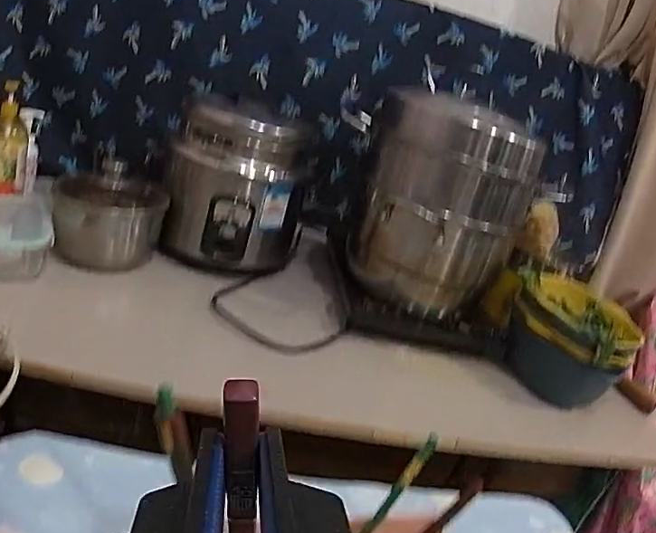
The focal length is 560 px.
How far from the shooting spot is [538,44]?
3.496ft

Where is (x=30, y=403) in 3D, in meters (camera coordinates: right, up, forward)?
(-0.406, -0.187, 0.671)

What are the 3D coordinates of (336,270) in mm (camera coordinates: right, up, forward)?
(16, -7, 1056)

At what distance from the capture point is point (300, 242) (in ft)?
3.760

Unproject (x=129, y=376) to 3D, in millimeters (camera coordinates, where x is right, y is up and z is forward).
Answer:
(-224, -126, 597)

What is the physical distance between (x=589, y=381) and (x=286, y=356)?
0.477 metres

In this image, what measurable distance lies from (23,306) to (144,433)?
0.233 m

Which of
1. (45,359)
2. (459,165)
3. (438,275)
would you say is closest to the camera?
(45,359)

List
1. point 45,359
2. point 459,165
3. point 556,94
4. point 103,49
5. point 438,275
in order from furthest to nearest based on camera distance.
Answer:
point 556,94, point 103,49, point 438,275, point 459,165, point 45,359

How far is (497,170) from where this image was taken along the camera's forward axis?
76.7 centimetres

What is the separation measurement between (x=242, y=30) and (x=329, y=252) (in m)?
0.476

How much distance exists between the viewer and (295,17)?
99.4 centimetres

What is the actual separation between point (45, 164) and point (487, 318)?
0.947 m

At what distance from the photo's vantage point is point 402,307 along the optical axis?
2.834 ft

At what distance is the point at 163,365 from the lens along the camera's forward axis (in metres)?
0.636

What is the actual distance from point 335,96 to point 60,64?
1.852 feet

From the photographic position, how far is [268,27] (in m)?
0.997

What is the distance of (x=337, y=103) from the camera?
107.5 cm

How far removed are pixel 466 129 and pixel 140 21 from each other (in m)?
0.656

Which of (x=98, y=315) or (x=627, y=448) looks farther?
(x=627, y=448)

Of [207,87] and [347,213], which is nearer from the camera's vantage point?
[207,87]

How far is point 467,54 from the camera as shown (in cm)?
106.0

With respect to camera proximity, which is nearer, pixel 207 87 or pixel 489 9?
pixel 207 87
